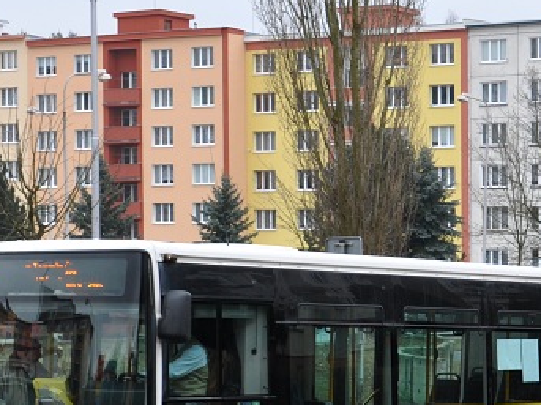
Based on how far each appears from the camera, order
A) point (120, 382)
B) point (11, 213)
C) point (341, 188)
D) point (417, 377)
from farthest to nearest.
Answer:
point (11, 213) → point (341, 188) → point (417, 377) → point (120, 382)

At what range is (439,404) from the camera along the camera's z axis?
15.7 m

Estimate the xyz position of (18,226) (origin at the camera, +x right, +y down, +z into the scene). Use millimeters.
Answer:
(-6627, 624, 45506)

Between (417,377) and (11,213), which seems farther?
(11,213)

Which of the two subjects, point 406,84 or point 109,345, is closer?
point 109,345

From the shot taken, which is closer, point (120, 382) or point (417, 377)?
point (120, 382)

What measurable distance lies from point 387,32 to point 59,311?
23.8 metres

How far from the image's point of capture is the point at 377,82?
3632cm

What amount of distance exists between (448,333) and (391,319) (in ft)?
2.89

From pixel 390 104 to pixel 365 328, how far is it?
22.2m

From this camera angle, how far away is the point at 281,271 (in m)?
14.5

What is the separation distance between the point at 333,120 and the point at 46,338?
23003 mm

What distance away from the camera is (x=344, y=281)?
1500 cm

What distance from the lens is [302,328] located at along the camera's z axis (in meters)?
14.5

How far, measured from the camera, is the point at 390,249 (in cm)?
3644

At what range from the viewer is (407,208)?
3737 centimetres

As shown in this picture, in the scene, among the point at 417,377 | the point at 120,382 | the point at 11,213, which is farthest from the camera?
the point at 11,213

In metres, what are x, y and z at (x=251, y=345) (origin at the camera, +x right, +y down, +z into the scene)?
(-0.15, 1.17, 14.08)

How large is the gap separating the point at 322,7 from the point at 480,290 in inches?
840

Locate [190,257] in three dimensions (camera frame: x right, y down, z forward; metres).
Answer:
(-0.64, 0.44, 13.69)

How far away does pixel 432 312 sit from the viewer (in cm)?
1587

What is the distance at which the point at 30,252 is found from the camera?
13926 mm

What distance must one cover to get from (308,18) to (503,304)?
2121 cm
